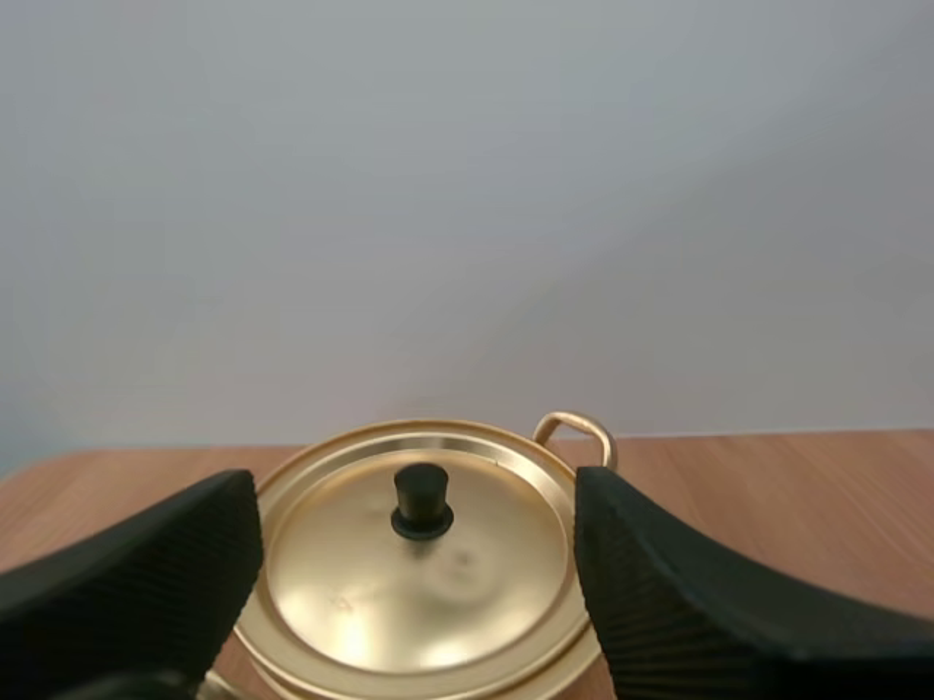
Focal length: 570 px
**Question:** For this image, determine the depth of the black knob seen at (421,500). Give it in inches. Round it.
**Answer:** about 9 in

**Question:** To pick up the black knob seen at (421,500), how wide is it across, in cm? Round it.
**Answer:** about 2 cm

